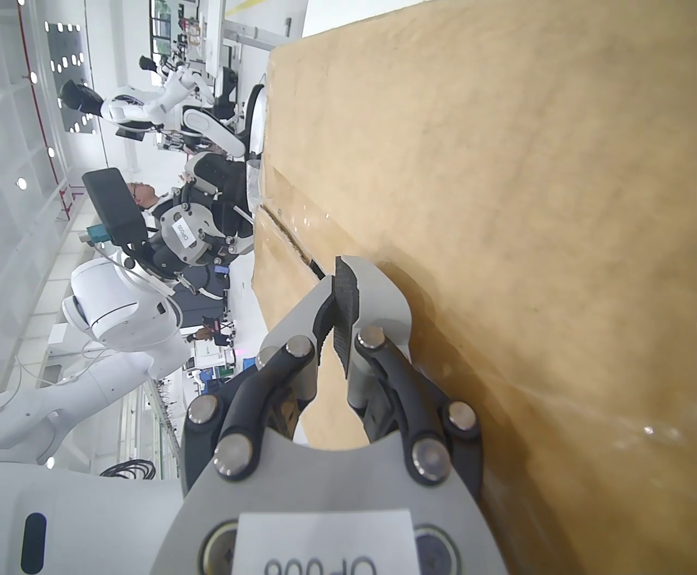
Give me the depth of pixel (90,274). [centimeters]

31.9 centimeters

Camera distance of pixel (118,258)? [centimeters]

30.5 centimeters

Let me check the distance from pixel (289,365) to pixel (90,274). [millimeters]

382 millimeters

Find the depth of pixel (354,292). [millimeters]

104 millimeters

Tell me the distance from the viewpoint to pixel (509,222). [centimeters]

6.7 centimeters

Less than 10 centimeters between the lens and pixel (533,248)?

Yes

